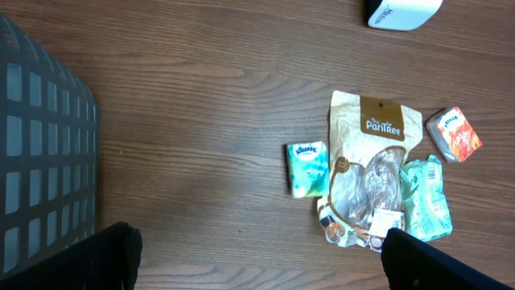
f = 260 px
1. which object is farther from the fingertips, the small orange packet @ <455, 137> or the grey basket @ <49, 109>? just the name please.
small orange packet
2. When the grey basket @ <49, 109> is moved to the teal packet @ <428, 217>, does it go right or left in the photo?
right
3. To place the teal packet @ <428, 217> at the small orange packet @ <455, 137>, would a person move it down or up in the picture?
up
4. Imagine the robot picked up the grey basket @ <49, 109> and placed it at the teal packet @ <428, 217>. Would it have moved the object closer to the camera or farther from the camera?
farther
